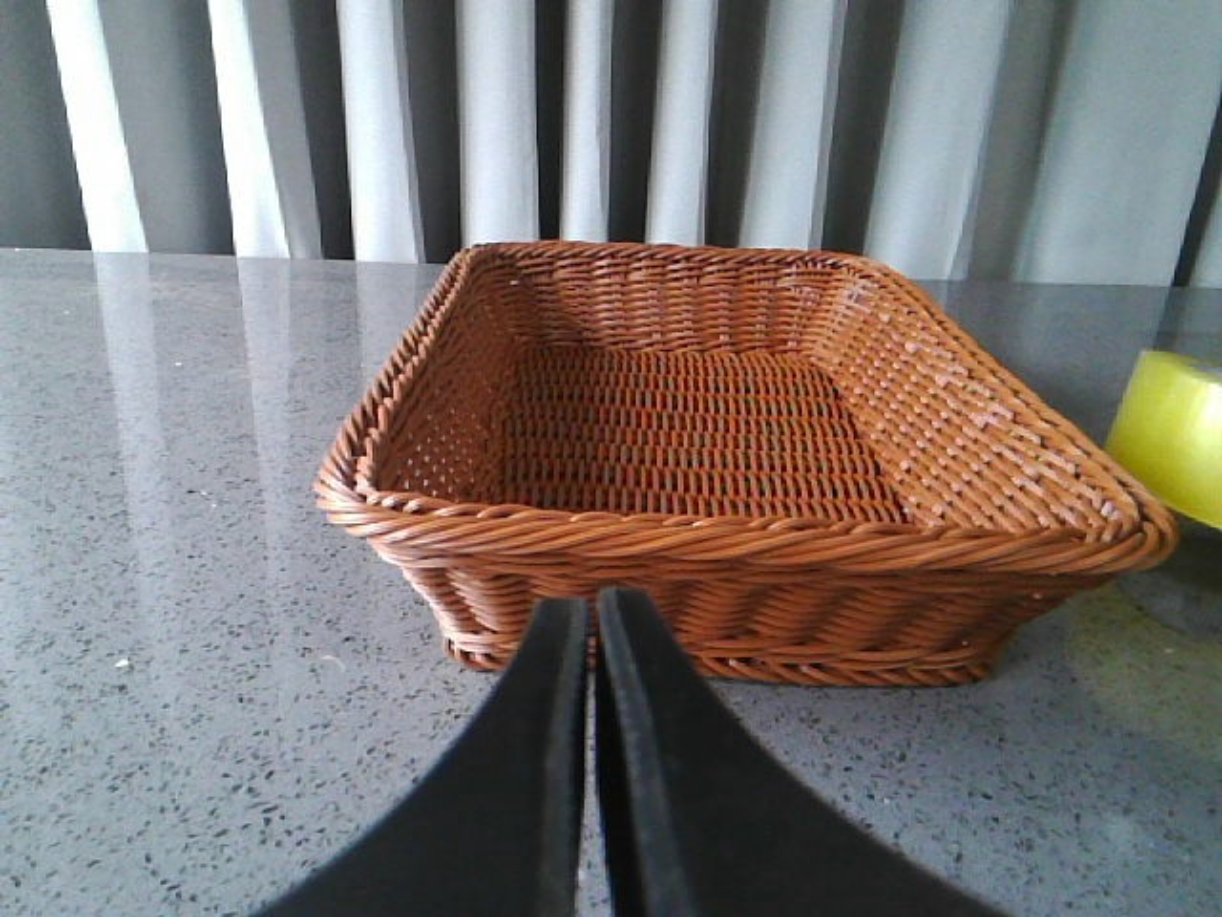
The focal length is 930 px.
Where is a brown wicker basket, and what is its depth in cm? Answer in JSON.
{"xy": [757, 438], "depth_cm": 44.6}
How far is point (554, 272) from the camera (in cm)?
55.1
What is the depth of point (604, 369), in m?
0.520
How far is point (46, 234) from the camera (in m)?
0.794
